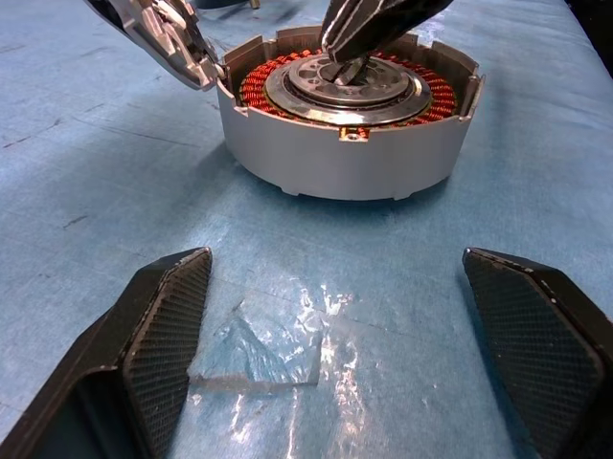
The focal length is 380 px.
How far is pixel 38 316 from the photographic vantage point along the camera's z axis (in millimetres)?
95

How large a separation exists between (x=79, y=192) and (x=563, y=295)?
14.0 cm

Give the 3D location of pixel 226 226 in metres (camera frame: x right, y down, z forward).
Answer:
(-0.026, -0.002, 0.120)

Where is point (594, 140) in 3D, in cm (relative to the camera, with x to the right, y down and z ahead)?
(13.3, -4.3, 17.1)

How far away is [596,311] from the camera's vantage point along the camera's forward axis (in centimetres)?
6.3

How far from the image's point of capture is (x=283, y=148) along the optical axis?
0.363 feet

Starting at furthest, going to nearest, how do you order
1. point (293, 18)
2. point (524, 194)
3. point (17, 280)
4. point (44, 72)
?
1. point (293, 18)
2. point (44, 72)
3. point (524, 194)
4. point (17, 280)

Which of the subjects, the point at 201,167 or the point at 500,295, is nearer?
the point at 500,295

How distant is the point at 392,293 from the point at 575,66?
233 mm

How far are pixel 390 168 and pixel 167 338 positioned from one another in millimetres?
75

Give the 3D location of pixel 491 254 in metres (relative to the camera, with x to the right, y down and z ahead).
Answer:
(0.042, 0.005, 0.085)

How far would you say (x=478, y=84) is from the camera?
12.7 cm

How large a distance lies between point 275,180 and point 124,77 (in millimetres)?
125

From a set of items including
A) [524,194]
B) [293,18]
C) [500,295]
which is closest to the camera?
[500,295]

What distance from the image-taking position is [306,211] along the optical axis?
127 mm

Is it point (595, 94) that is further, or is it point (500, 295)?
point (595, 94)

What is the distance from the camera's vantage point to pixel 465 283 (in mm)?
109

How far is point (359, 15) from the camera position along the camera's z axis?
0.12 m

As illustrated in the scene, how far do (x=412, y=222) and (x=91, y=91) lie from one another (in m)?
0.16

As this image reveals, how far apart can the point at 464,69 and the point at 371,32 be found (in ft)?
0.14

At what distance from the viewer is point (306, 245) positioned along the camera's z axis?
0.12m

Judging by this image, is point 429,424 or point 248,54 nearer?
point 429,424

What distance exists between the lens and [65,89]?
0.589 feet
